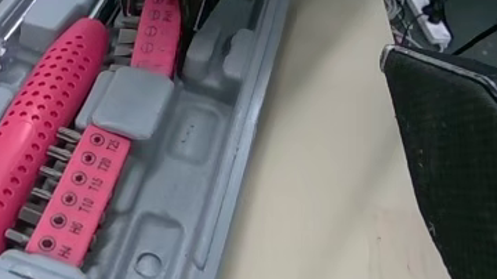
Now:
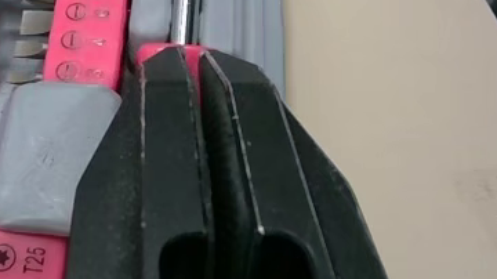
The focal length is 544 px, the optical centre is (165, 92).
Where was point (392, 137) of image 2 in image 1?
[325, 147]
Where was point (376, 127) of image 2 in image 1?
[317, 140]
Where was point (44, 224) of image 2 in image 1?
[122, 129]
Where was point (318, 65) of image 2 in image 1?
[292, 102]
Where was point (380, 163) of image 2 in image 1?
[314, 158]
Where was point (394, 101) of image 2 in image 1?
[332, 130]
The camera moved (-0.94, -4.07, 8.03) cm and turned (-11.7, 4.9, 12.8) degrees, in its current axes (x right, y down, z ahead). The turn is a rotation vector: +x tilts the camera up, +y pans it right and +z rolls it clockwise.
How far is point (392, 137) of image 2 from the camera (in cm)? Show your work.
Match in image 1: (325, 147)
Lens distortion: small
Without the rotation = (325, 147) rotated by (11.7, -4.9, -12.8) degrees = (272, 5)
Disparity in y = 5 − 137 = -132 px
Pixels from centre = 5 − 92 = -87 px
Depth = (focal length × move down − pixels from centre × move ahead) / disparity = (544 × (-4.07) − (-87) × 8.03) / (-132) = (-2214.08 − (-698.61)) / (-132) = -1515.47 / (-132) = 11.5 cm
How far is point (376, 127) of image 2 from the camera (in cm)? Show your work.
Match in image 1: (317, 140)
Lens distortion: small
Without the rotation = (317, 140) rotated by (11.7, -4.9, -12.8) degrees = (264, 0)
Disparity in y = 0 − 127 = -127 px
Pixels from centre = 0 − 92 = -92 px
Depth = (focal length × move down − pixels from centre × move ahead) / disparity = (544 × (-4.07) − (-92) × 8.03) / (-127) = (-2214.08 − (-738.76)) / (-127) = -1475.32 / (-127) = 11.6 cm
